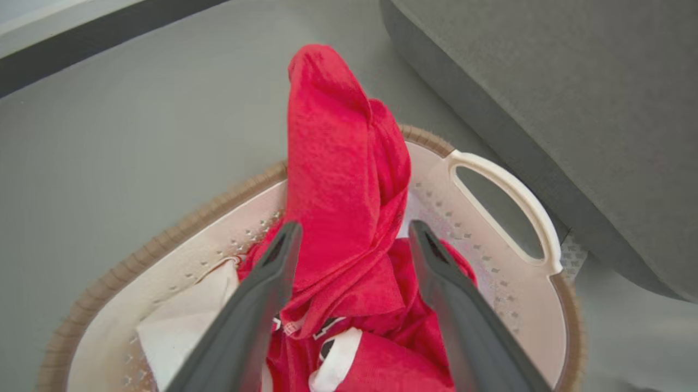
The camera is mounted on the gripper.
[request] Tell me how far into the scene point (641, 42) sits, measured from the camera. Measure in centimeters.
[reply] ~17.5 centimeters.
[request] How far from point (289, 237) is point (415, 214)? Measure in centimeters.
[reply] ~18.6 centimeters.
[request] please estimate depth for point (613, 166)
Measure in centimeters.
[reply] ~23.4 centimeters.
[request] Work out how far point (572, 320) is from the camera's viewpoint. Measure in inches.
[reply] ~6.7 inches.
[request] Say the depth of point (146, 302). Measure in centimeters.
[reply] ~18.5 centimeters.
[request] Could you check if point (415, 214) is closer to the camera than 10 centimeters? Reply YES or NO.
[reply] NO.
